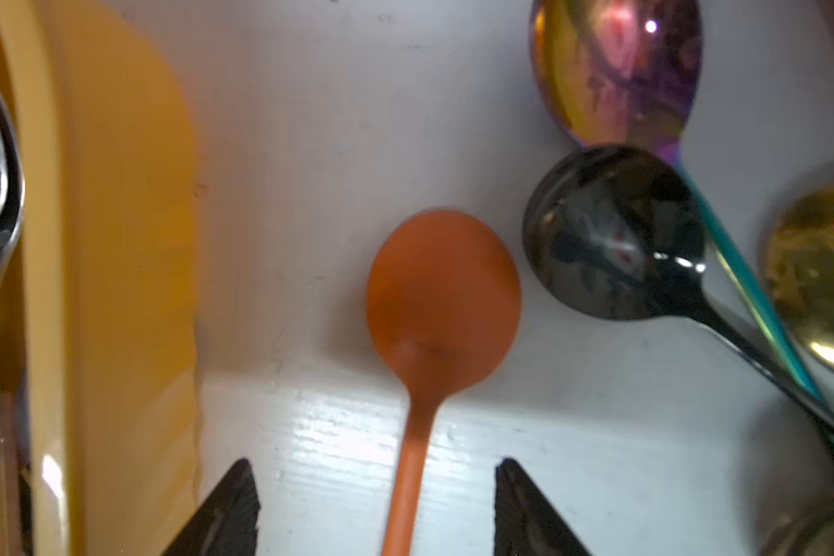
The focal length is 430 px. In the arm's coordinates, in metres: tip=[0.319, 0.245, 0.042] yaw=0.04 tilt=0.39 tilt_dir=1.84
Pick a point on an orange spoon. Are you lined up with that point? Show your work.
Orange spoon: pixel (443, 292)
Where the gripper would land: (378, 414)
Gap right in the picture ≈ 0.016 m
Gap up in the picture ≈ 0.036 m
Picture right, in the arm's axes = (cos(yaw), sin(yaw)) = (cos(0.04), sin(0.04)) = (0.999, 0.040)
Picture up, in the arm's axes = (-sin(yaw), cos(yaw)) = (-0.040, 0.999)
Move = gap right × picture right + gap up × picture up = 0.016 × (0.999, 0.040) + 0.036 × (-0.040, 0.999) = (0.015, 0.037) m
Target = tip + move = (0.319, 0.245) + (0.015, 0.037) = (0.334, 0.282) m
Length of the move = √(0.015² + 0.037²) = 0.040 m
Lined up (within 0.02 m)? 0.040 ≥ 0.02, so no
